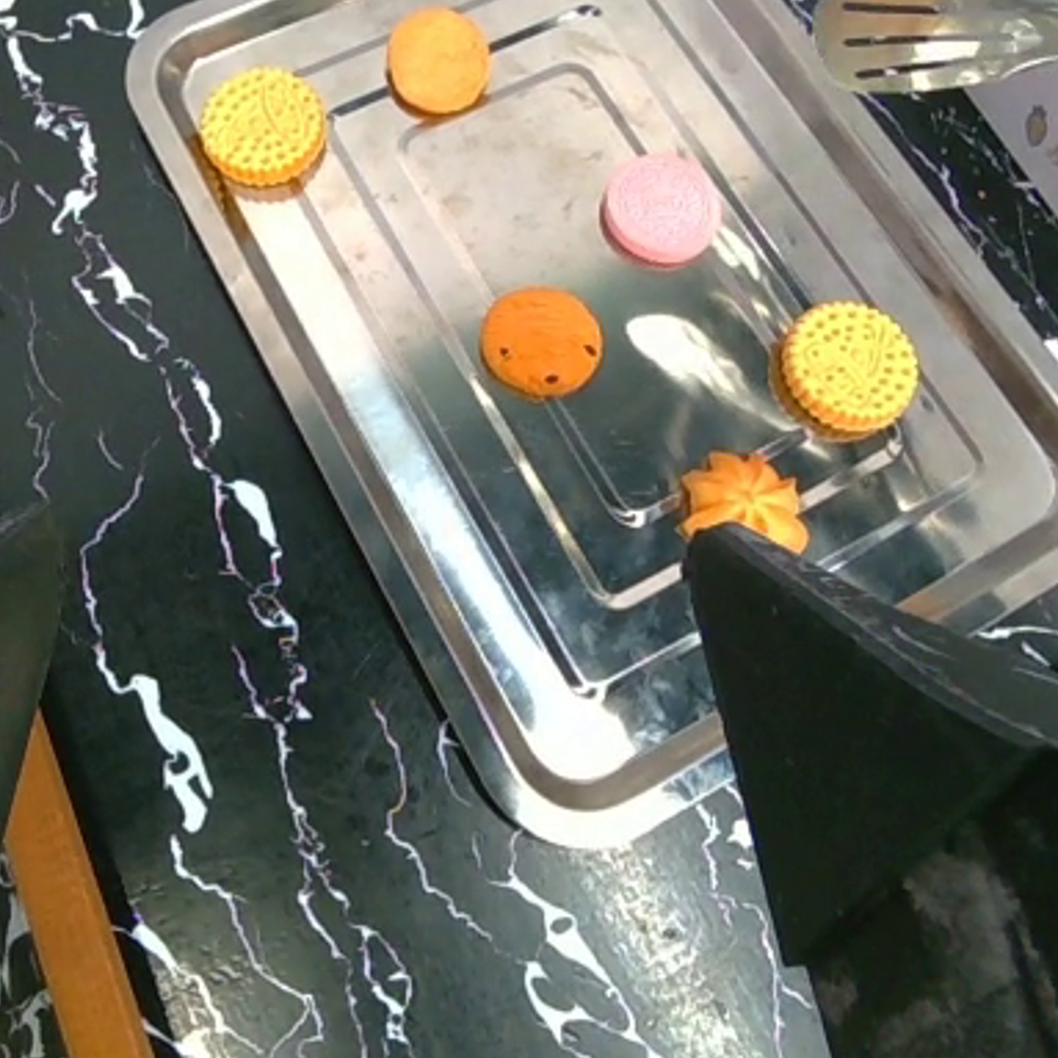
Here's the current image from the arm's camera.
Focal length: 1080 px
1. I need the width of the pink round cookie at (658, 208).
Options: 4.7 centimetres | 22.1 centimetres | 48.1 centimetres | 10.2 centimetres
4.7 centimetres
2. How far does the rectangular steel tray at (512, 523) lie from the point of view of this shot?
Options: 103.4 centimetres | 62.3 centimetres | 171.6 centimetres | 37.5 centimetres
37.5 centimetres
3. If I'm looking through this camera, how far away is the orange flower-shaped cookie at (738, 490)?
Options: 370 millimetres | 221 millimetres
370 millimetres
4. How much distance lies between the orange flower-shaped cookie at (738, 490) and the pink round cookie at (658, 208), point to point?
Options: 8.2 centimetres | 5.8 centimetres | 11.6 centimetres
11.6 centimetres
